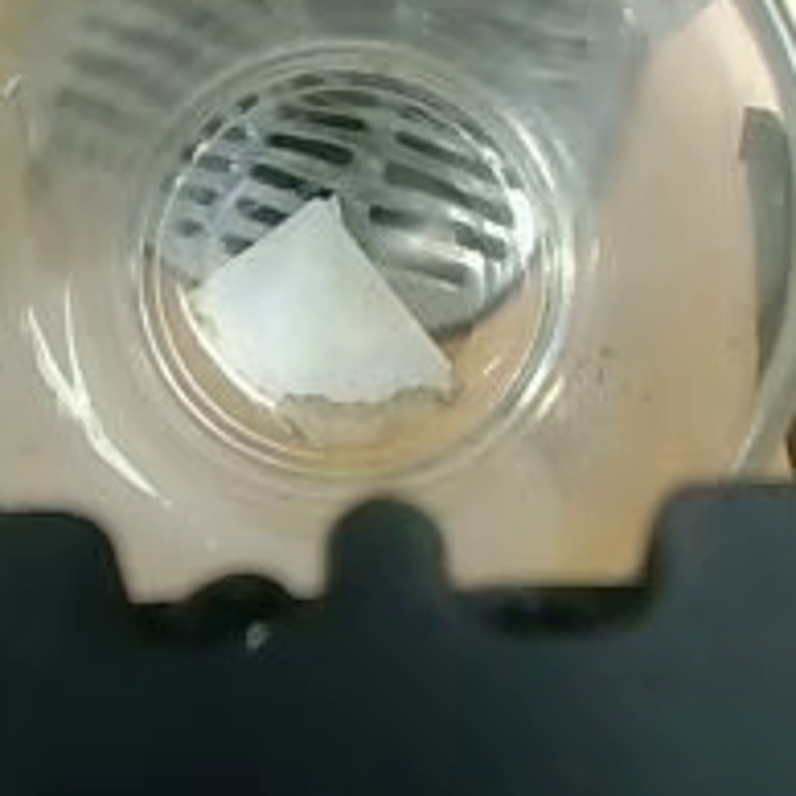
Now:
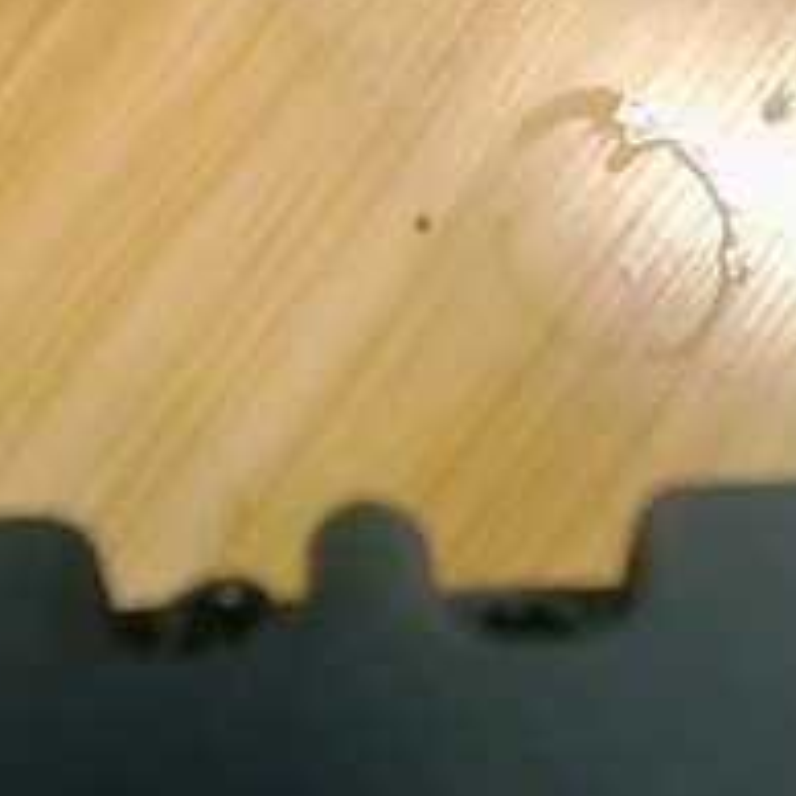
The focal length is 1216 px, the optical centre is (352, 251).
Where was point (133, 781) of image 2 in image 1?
on the gripper
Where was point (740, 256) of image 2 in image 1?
out of view
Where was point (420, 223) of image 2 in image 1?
out of view
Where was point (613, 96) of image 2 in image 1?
out of view
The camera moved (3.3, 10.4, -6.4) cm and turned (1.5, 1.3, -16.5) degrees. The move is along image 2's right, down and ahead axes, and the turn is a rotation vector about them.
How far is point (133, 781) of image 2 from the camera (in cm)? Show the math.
Same point in image 1: it moves with the camera, so can't triangulate
Depth by eye: about 4.8 cm
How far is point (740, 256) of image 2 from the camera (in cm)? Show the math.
Same point in image 1: out of view, so can't triangulate
Depth by eye: about 25.6 cm
